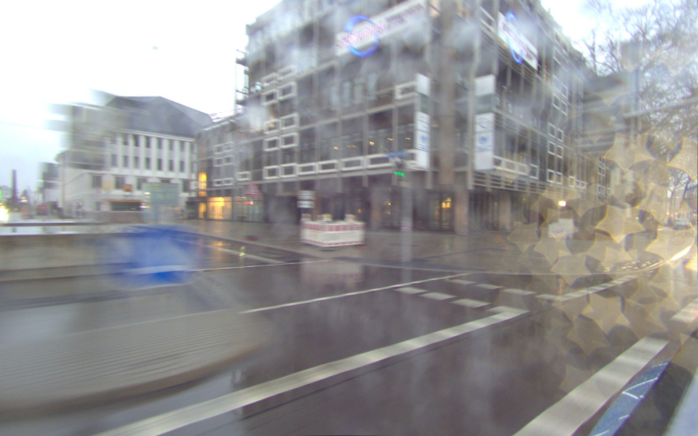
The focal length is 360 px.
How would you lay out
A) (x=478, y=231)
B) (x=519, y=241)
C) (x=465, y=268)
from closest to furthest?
(x=465, y=268)
(x=519, y=241)
(x=478, y=231)

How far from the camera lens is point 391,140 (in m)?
24.5

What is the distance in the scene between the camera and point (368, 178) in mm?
25736

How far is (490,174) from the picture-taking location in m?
22.8

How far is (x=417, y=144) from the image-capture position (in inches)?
793

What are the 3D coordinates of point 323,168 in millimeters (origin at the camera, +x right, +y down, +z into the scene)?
(-1666, -3546, 29146)

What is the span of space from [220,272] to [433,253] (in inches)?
316

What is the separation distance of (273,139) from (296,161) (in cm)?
564

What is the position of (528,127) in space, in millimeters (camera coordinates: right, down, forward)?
(13996, -6297, 27435)

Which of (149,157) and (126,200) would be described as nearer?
(126,200)

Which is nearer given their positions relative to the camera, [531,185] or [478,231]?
[478,231]

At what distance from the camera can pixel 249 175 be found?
3522 cm

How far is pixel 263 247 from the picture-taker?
52.7 ft

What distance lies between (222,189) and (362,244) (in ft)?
107

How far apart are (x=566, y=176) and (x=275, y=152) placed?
32.0 meters

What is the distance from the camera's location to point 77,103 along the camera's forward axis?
607 centimetres

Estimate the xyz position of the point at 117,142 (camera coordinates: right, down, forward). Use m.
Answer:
(-34.16, -10.32, 54.24)

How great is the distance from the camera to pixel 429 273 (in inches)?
378

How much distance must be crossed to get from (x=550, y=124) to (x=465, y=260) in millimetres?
25680

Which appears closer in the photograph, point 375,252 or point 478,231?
point 375,252

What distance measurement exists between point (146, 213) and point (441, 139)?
108 feet

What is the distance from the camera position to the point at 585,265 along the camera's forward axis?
11.6 m

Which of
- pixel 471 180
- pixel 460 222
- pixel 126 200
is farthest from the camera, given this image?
pixel 126 200
